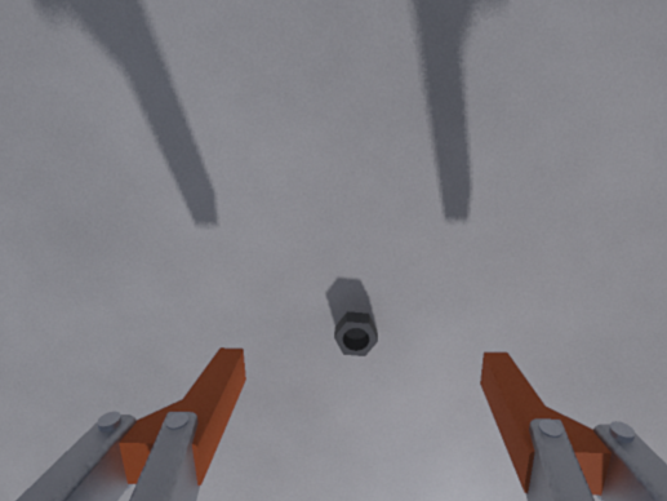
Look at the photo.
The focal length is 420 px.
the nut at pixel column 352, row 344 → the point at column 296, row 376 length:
26 mm
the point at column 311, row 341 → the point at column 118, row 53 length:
106 mm
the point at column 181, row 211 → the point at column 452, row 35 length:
95 mm
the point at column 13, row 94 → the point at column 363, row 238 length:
110 mm
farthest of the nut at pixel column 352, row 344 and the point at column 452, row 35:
The nut at pixel column 352, row 344
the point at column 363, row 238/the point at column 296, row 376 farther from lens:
The point at column 296, row 376
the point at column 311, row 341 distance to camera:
150 mm
